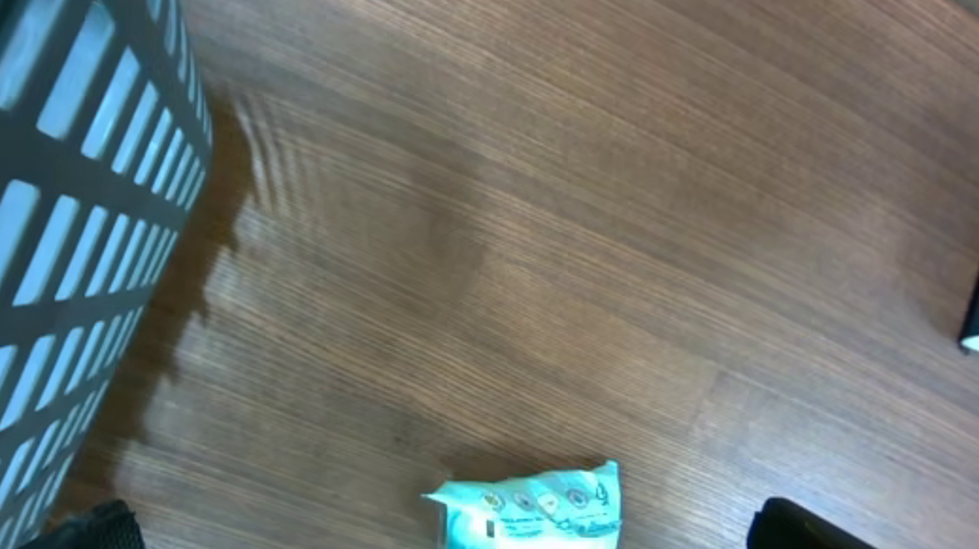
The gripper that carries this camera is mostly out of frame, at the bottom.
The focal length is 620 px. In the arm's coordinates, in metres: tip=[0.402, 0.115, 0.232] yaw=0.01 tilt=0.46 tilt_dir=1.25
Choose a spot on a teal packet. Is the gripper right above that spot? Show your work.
Teal packet: at (529, 540)
Where the gripper would land: (375, 369)
Offset right in the image ~ 0.077 m
Offset up in the image ~ -0.084 m
Image right, in the arm's axes = (cos(yaw), sin(yaw)) = (cos(0.01), sin(0.01)) = (1.000, 0.010)
Image up, in the arm's axes = (-sin(yaw), cos(yaw)) = (-0.010, 1.000)
Move = offset right * image right + offset up * image up = 0.077 * (1.000, 0.010) + (-0.084) * (-0.010, 1.000) = (0.078, -0.083) m
New position = tip + move = (0.402, 0.115) + (0.078, -0.083) = (0.480, 0.032) m
Length of the move = sqrt(0.078**2 + (-0.083)**2) = 0.114 m
Lined up (within 0.02 m)? 0.114 >= 0.02, so no
